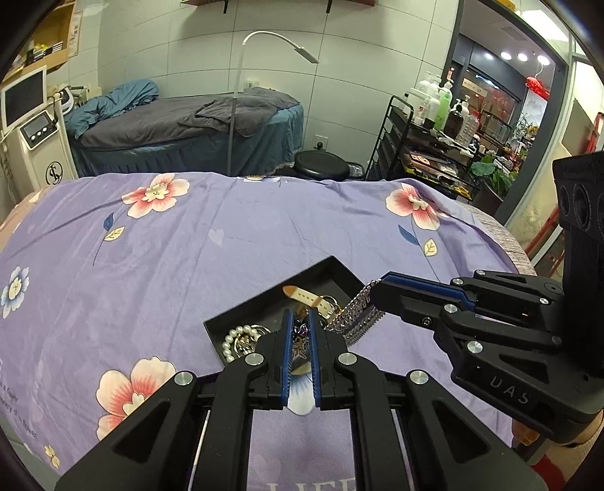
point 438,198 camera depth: 45.9 cm.
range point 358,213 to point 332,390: 42.1 cm.
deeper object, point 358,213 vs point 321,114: Point 321,114.
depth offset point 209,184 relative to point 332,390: 41.1 cm.
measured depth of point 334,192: 50.4 cm.
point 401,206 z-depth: 48.0 cm.
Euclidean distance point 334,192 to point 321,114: 106.2 cm.
